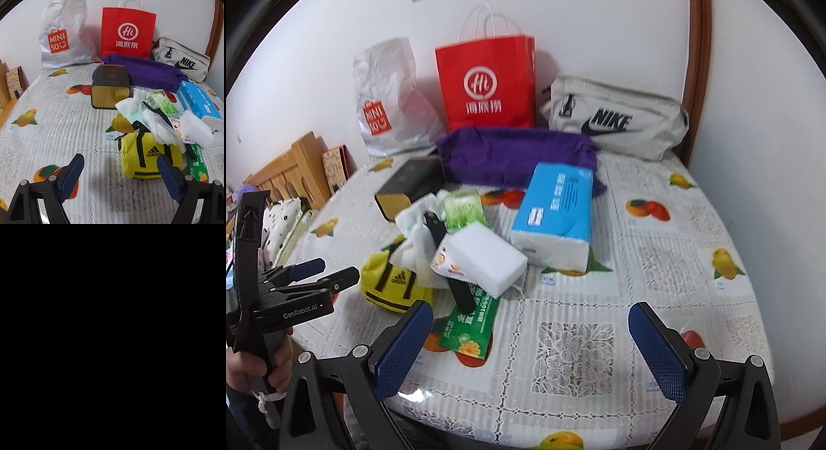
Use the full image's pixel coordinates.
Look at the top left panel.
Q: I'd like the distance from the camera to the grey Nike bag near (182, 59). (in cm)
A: 41.0cm
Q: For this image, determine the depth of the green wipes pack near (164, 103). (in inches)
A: 9.0in
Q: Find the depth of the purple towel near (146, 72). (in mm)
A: 395mm
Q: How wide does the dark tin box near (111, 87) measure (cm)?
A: 7.7cm
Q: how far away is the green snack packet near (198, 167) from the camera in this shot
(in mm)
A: 170mm
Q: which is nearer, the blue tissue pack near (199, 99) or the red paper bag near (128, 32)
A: The blue tissue pack
